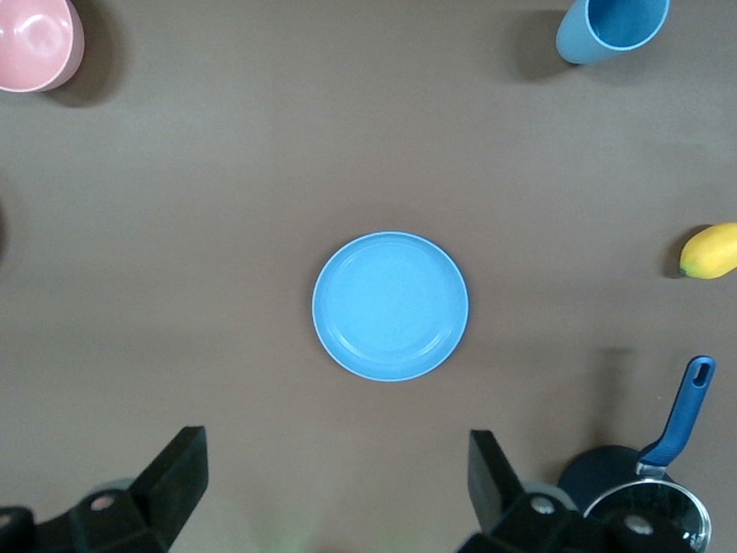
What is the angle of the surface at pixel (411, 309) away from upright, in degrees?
89°
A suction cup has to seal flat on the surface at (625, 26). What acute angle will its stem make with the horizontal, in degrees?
13°
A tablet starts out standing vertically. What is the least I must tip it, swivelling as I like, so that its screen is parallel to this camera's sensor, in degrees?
78°
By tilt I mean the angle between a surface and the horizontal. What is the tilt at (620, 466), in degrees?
87°
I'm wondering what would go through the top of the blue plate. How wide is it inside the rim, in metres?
0.182 metres
